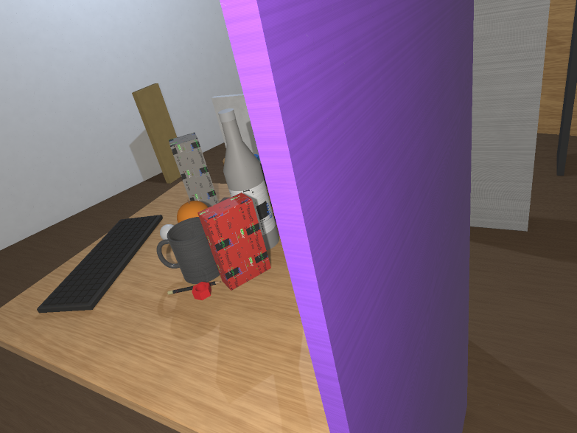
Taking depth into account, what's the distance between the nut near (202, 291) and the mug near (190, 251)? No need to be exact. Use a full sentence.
The distance from the nut near (202, 291) to the mug near (190, 251) is 8cm.
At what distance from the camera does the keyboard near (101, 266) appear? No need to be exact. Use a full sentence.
The keyboard near (101, 266) has a depth from the camera of 93cm.
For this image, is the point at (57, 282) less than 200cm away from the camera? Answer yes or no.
yes
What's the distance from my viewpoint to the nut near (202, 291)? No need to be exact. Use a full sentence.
In camera coordinates, the nut near (202, 291) has a depth of 78cm.
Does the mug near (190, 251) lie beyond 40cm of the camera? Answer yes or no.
yes
